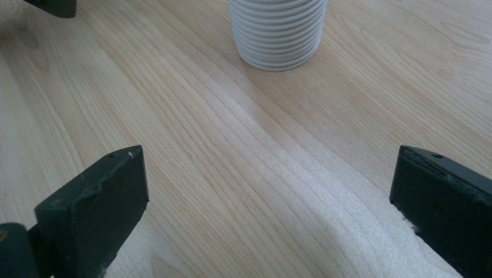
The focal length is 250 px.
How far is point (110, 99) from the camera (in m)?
0.217
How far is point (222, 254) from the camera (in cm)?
15.2
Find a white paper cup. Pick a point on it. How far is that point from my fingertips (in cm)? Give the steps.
Where the fingertips would meet: at (265, 153), depth ≈ 11.2 cm
White paper cup: at (277, 26), depth ≈ 16.3 cm
Forward = object depth - fingertip depth = 16.3 - 11.2 = 5.1 cm
Right of the fingertips ≈ 1.2 cm
Down from the fingertips ≈ -8.0 cm
Distance = √(forward² + right² + down²) = √(5.1² + 1.2² + (-8.0)²) = 9.6 cm
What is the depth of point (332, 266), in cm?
14.2
